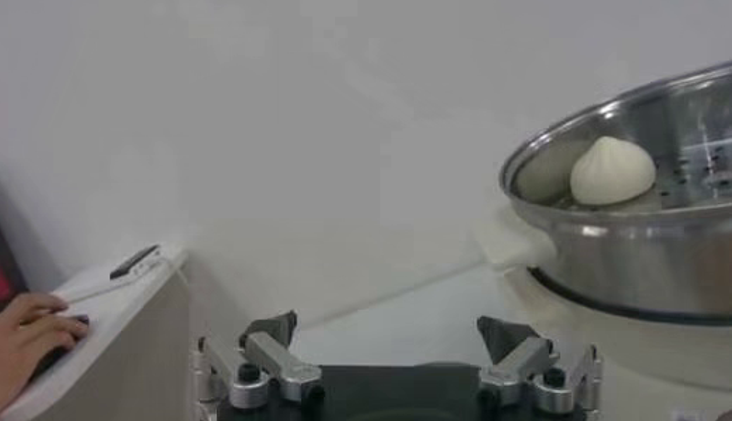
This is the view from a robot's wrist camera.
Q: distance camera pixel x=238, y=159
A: 27.0 inches
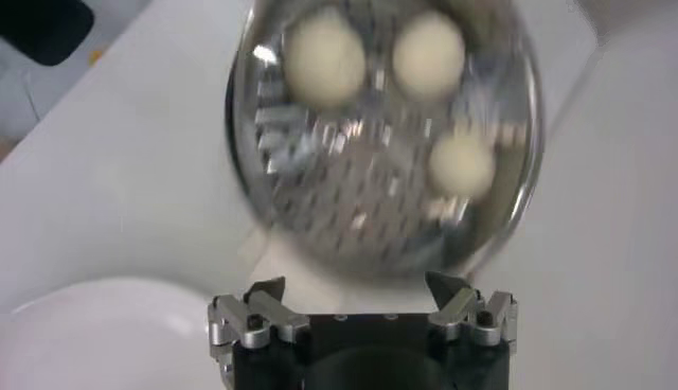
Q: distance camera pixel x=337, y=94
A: 12.5 inches
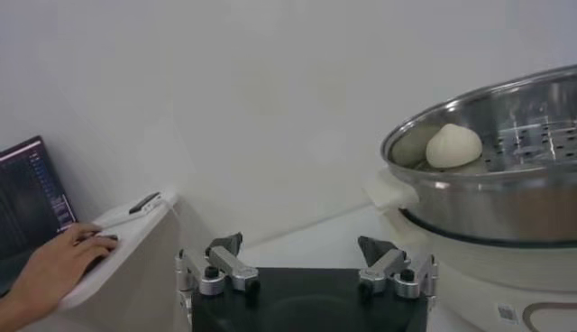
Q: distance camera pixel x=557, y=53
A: 23.1 inches
